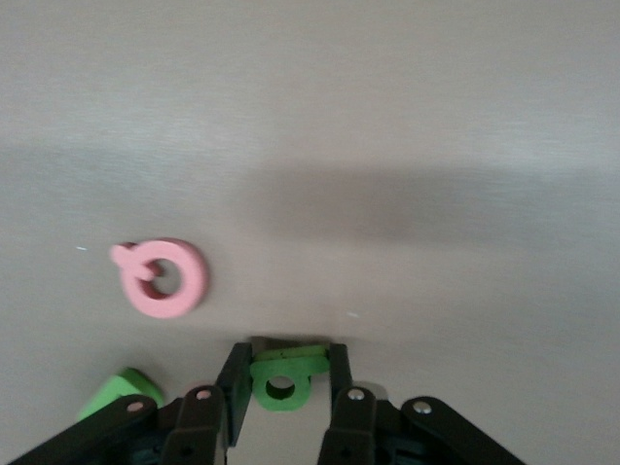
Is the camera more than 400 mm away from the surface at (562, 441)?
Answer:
No
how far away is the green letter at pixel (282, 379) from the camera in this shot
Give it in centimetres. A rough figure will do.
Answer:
16 cm, roughly.
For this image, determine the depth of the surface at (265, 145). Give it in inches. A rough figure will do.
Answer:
6 in, roughly.
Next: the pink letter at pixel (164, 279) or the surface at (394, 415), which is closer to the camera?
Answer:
I'd say the surface at (394, 415).
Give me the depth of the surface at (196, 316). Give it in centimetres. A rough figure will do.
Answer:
About 16 cm.
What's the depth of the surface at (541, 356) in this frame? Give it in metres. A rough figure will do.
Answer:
Roughly 0.16 m.
